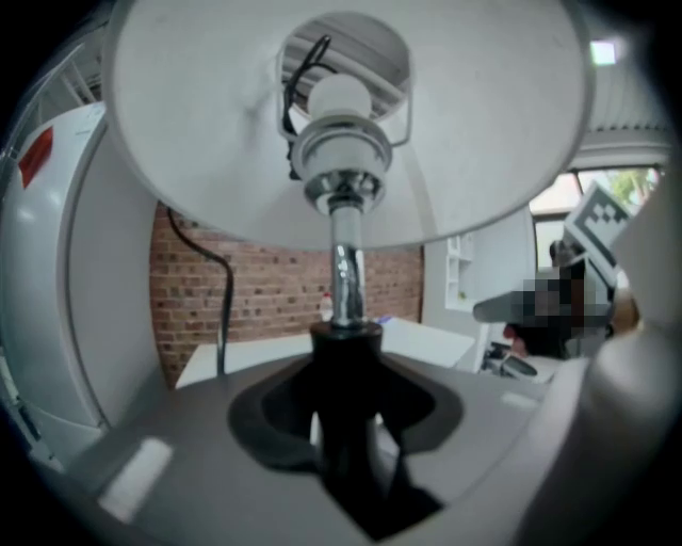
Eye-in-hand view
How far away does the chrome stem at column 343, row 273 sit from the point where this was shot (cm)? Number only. 8.4
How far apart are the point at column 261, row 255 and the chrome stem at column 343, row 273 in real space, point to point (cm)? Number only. 88.8
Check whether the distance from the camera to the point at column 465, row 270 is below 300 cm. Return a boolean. true
